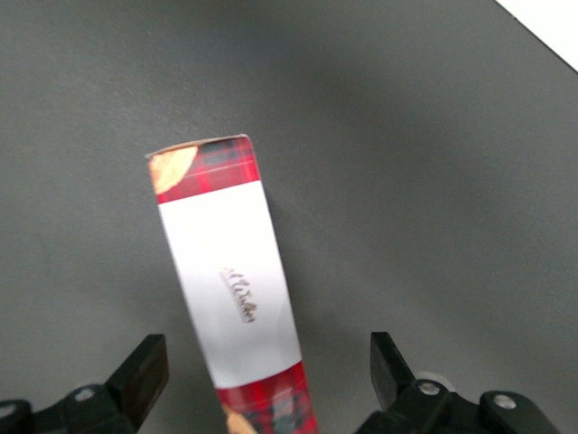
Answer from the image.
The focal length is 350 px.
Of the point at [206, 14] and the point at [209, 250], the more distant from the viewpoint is the point at [206, 14].
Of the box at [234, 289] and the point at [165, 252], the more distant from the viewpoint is the point at [165, 252].
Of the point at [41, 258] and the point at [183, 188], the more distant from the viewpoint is the point at [41, 258].
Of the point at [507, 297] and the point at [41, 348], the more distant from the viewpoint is the point at [507, 297].
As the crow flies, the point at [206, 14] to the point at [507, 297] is 28.8 centimetres.
